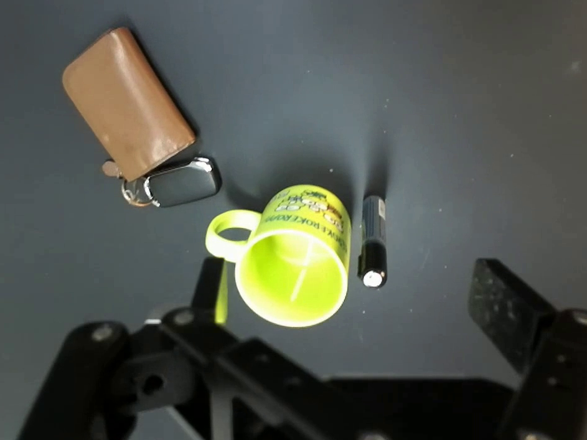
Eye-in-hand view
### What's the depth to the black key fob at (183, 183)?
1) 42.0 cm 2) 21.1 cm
1

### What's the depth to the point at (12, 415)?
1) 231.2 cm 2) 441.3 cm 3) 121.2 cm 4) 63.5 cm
4

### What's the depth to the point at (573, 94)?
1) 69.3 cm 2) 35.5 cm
2

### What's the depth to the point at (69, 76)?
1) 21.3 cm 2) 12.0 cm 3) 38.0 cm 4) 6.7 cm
3

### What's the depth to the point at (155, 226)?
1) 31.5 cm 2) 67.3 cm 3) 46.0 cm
3

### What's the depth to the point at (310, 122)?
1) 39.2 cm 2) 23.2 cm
1

